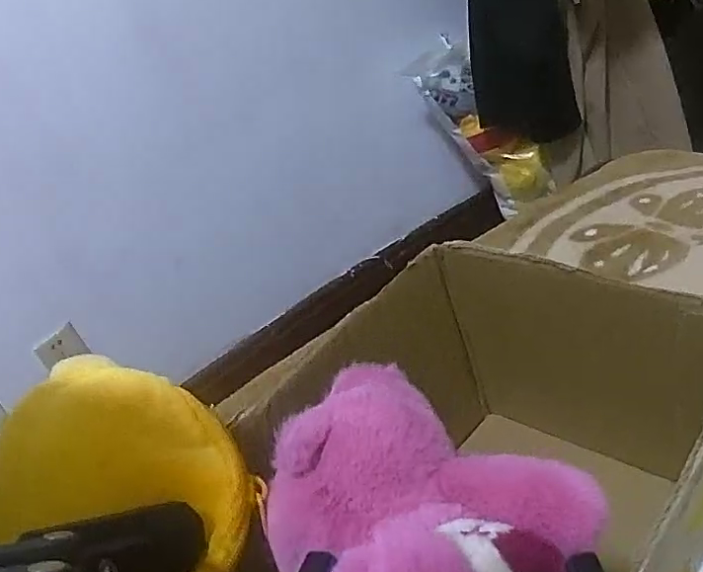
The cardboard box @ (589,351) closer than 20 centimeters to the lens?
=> No
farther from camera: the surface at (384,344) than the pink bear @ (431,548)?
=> Yes
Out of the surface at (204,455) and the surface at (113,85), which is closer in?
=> The surface at (204,455)
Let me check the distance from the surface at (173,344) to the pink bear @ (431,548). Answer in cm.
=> 114 centimeters
